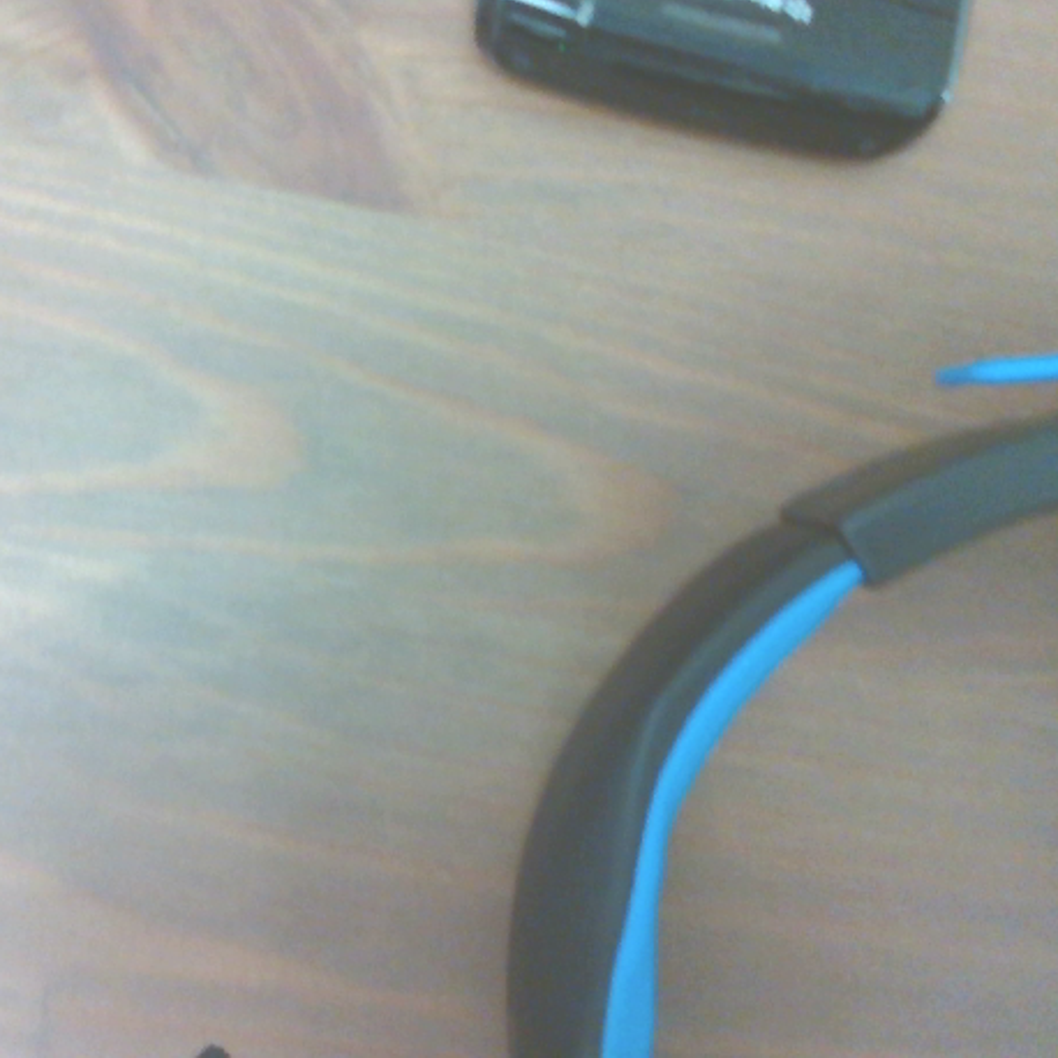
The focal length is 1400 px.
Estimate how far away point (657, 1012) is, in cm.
17.0
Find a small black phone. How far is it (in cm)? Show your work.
Pixel: (724, 28)
Endpoints: (486, 51), (962, 51)
Apparent size = 962 − 486 = 476 px
Actual size ≈ 5.7 cm
Depth = focal length × actual size ÷ apparent size = 1400 × 5.7 ÷ 476 = 16.8 cm
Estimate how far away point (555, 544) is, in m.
0.173
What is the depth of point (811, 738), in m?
0.173
